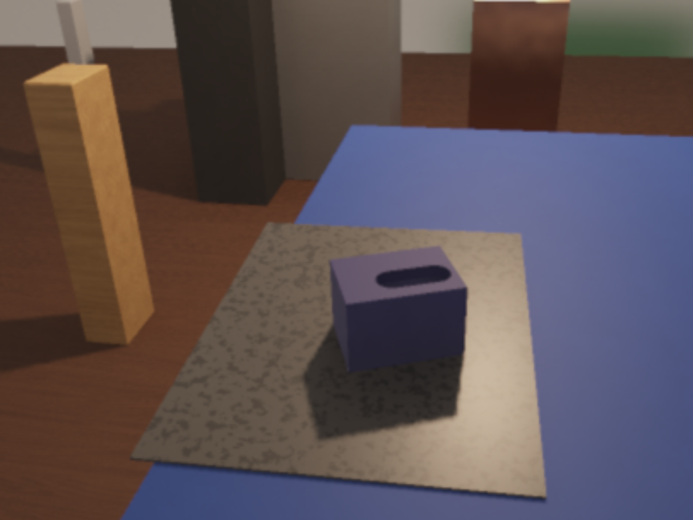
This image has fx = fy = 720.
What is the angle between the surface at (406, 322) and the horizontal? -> 90°
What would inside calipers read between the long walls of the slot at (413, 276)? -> 3.2 cm
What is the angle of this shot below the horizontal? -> 29°
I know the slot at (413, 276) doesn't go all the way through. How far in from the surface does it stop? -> 1.3 cm
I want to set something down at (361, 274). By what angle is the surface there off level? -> 0°
